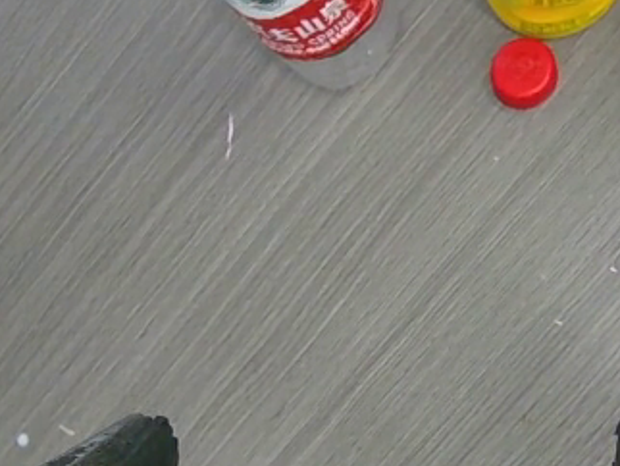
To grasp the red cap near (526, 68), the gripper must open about 30mm.
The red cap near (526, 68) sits 352mm from the camera.
